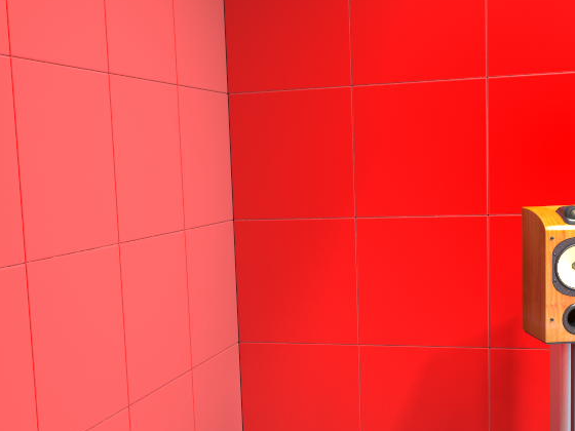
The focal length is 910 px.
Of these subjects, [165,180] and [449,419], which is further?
[449,419]

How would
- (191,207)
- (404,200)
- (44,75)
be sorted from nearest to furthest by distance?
(44,75) → (191,207) → (404,200)

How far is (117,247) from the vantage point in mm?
2703

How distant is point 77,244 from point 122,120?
47 cm

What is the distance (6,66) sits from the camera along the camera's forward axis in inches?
86.2

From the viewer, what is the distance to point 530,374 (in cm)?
337

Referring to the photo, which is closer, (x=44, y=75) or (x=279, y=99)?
(x=44, y=75)

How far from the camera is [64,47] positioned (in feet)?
8.04

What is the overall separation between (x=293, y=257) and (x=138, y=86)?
1.05m

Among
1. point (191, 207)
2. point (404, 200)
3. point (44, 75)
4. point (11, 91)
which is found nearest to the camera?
point (11, 91)

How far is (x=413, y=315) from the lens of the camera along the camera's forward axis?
3.48 metres

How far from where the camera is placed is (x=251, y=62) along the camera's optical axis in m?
3.60

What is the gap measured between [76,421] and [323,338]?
4.46 feet

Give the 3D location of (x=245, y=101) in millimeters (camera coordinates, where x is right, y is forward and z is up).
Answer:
(-164, 3619, 448)

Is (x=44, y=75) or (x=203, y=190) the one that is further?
(x=203, y=190)

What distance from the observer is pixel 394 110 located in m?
3.45

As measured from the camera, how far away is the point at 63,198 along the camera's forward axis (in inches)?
95.1

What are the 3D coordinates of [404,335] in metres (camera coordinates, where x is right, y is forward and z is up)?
(0.45, 3.50, -0.46)

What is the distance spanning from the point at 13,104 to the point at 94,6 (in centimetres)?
53

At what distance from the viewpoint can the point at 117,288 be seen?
2696 millimetres

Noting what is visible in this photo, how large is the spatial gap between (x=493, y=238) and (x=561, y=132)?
0.44 metres

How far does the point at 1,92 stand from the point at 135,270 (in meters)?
0.82

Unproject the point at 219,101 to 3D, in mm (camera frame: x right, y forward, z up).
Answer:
(-264, 3547, 439)
